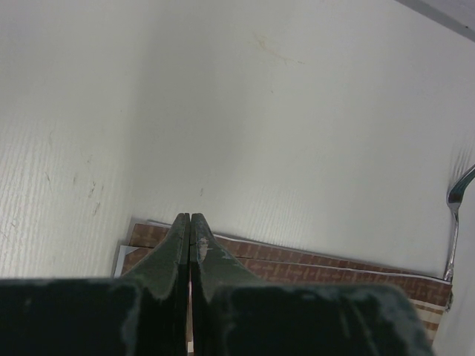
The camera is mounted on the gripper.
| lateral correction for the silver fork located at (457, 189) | right |
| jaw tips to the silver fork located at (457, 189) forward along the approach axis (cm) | 14.7 |
